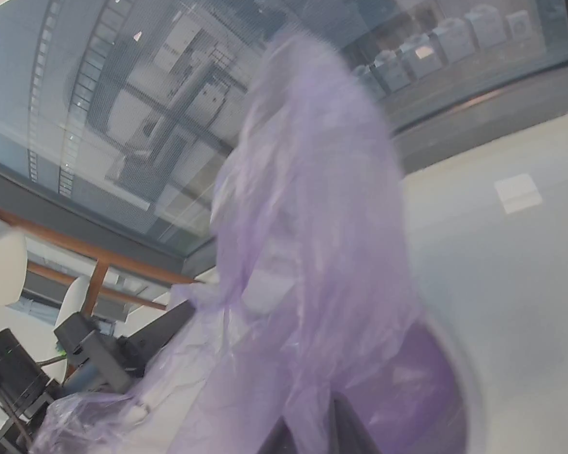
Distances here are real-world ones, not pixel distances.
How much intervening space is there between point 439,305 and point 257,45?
1.788ft

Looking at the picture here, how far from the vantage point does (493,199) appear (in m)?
0.317

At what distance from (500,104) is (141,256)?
3.891 feet

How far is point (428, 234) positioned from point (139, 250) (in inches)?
39.58

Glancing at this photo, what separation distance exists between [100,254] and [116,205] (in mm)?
450

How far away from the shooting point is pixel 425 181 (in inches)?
16.42

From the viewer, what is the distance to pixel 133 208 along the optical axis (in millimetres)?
892

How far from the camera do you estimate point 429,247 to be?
0.366m

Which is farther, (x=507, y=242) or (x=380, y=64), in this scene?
(x=380, y=64)

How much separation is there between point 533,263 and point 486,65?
37.6cm

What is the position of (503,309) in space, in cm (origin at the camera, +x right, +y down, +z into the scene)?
(29.5, 10.3, 24.6)

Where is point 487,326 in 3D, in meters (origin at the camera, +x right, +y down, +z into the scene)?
(0.275, 0.128, 0.253)

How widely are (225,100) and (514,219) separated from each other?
0.602 meters

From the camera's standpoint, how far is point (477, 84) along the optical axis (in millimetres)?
352

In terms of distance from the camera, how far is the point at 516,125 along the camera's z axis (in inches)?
12.61

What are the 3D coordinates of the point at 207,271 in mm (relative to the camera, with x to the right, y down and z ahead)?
(-287, 158, 916)

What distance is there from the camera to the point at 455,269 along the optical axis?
1.052 ft

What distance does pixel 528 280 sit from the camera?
0.236 m

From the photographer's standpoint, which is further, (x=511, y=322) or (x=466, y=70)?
(x=466, y=70)

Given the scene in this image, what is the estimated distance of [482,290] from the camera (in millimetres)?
278
